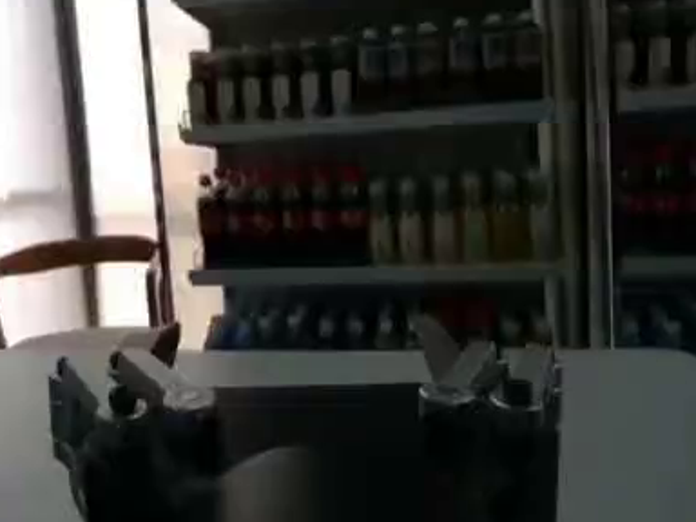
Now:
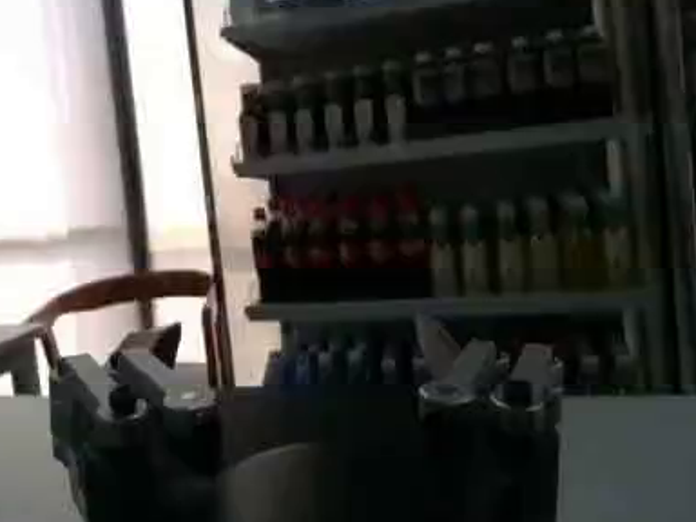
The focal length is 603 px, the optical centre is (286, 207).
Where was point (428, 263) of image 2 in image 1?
[367, 233]
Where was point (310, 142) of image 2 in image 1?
[257, 111]
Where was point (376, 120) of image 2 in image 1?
[322, 93]
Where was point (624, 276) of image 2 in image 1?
[546, 248]
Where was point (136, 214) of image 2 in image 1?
[81, 179]
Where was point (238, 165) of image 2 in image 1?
[185, 132]
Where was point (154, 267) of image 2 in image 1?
[98, 232]
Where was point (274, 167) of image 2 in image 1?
[221, 135]
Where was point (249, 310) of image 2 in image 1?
[192, 276]
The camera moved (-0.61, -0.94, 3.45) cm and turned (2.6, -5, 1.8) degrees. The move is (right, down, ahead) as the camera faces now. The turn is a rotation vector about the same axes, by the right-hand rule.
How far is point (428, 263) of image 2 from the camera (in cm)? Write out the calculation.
Same point in image 1: (367, 233)
Lens distortion: small
Corrected for the turn = (367, 233) rotated by (-2.6, 5, -1.8) degrees = (423, 258)
Shift in x = 423 - 428 = -5 px, too small to triangulate
Depth ≈ 137.9 cm
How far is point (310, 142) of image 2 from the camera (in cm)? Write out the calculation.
Same point in image 1: (257, 111)
Lens distortion: small
Corrected for the turn = (257, 111) rotated by (-2.6, 5, -1.8) degrees = (307, 139)
Shift in x = 307 - 310 = -3 px, too small to triangulate
Depth ≈ 145.9 cm
